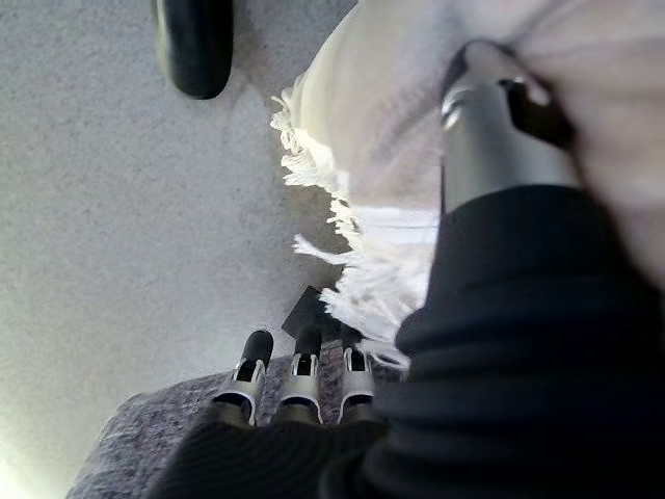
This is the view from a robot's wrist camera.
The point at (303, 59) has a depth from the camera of 316 mm.
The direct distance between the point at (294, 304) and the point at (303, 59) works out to 285 mm.
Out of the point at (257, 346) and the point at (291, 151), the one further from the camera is the point at (291, 151).
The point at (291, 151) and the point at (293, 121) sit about 32 mm from each other.
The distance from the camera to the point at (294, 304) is 431 mm.
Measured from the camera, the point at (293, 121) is 327 mm away.
